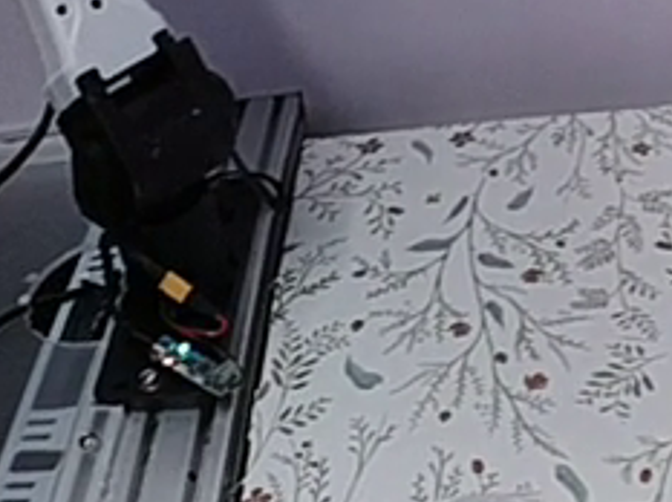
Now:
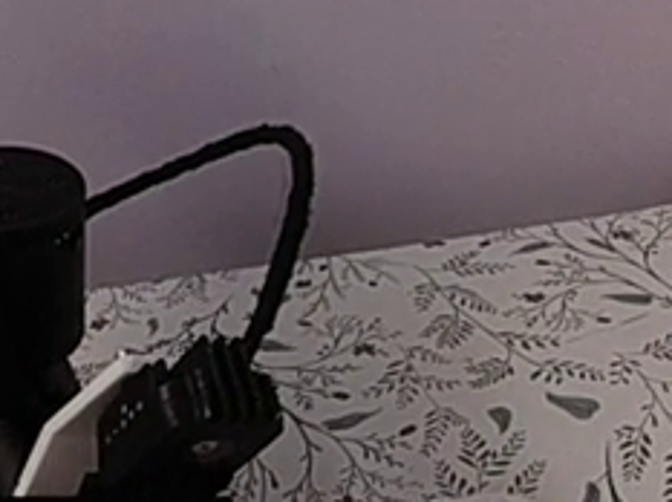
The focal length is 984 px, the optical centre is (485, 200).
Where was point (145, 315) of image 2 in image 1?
out of view
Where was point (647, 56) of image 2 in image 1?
out of view
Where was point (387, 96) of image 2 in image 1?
out of view
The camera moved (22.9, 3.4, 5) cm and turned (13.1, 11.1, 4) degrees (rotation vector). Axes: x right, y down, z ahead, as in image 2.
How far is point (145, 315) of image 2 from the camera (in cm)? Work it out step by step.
Same point in image 1: out of view, so can't triangulate
Estimated depth ≈ 61.1 cm
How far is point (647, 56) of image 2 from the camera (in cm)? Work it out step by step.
Same point in image 1: out of view, so can't triangulate
Estimated depth ≈ 75.3 cm
